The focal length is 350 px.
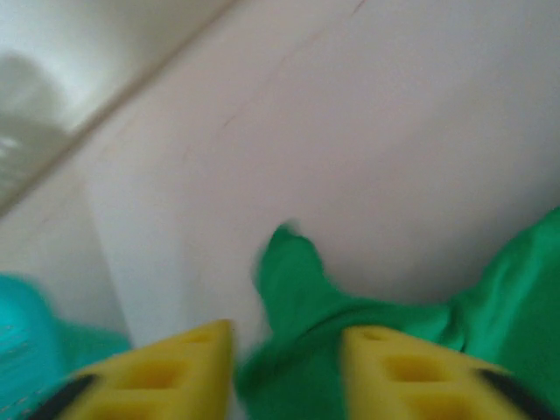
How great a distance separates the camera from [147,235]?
0.261m

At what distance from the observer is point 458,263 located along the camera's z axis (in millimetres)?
218

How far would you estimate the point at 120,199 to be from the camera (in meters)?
0.272

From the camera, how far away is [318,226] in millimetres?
239

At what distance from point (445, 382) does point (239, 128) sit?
0.233m

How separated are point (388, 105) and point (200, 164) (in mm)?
146

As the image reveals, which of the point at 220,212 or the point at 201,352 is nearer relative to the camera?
the point at 201,352

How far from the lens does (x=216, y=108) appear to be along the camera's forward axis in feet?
0.894

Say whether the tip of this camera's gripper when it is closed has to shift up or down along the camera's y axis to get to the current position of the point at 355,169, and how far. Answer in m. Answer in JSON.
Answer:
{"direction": "up", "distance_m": 0.063}

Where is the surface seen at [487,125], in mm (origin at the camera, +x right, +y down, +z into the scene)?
(141, -57, 232)

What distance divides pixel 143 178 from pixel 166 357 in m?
0.225

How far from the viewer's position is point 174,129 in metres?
0.276

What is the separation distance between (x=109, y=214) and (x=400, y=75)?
0.246m

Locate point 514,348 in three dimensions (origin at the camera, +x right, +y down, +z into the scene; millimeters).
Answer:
(126, 75, 183)

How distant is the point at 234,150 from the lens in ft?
0.860

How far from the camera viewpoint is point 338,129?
0.821ft

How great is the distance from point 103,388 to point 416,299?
0.652ft

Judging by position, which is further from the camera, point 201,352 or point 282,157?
point 282,157

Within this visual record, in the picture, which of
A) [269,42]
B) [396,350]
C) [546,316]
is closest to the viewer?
[396,350]

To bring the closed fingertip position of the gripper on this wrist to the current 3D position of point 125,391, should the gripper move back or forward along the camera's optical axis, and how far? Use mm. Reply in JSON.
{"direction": "back", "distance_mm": 33}

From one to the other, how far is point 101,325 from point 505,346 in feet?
0.865

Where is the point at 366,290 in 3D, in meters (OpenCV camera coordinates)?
(0.056, 0.053, 0.224)

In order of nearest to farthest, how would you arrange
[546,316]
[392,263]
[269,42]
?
[546,316] → [392,263] → [269,42]

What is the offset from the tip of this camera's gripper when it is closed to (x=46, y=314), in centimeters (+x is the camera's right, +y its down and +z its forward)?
(-10.2, 1.0, 5.3)

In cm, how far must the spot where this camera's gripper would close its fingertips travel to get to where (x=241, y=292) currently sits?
15.0

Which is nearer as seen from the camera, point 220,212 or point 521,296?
point 521,296

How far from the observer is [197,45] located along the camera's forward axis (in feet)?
0.949
